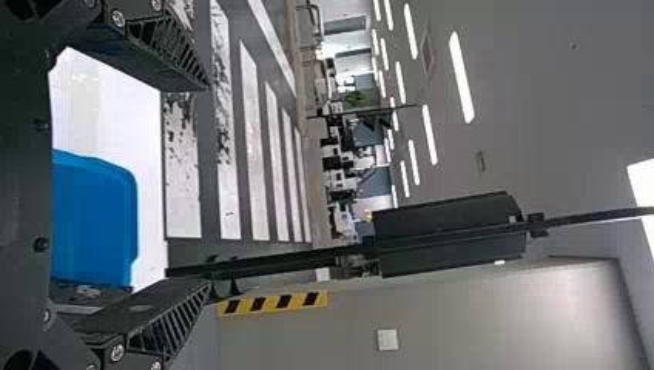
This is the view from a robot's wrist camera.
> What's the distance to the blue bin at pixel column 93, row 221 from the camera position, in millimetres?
424 mm
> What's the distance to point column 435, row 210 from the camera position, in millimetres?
1676 mm
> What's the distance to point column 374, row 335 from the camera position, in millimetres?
2203 mm
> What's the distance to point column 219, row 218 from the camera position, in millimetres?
2623 mm
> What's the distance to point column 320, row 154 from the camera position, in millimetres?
7744 mm
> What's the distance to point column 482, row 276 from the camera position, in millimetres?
2239 mm
